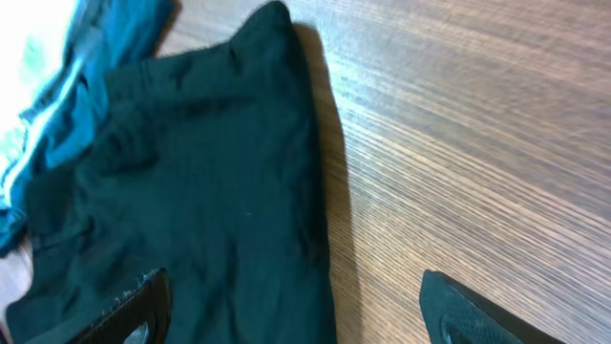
Q: Which side of the dark cloth at pixel (187, 197) do I nudge, left or right, so it ends up closer to the middle of the image?
A: Left
Q: With the camera held level facing north, which way from centre lies the navy cloth at pixel (115, 32), west or east?
A: West
